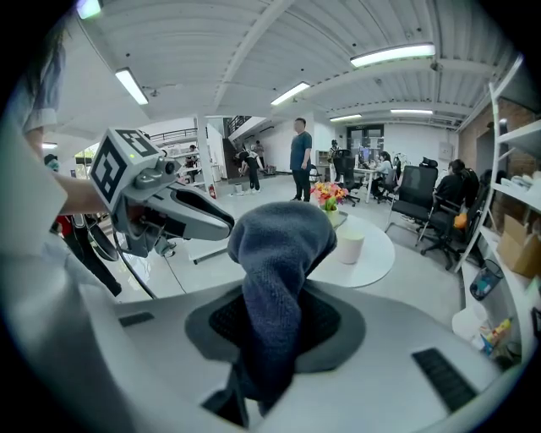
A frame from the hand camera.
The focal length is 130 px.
> Need depth of point (x=226, y=201) from the camera. Report lengths in m. Just the number.
3.17
> Tell me how far into the scene point (x=340, y=161) sits, measured from the camera. Report lengths in m. Just the number.
2.15
> dist point (x=346, y=163) to point (x=261, y=102)? Report lengths in m. Just the number.
3.17
> Find the depth of point (x=271, y=117). Report lengths in m. Just the number.
3.91
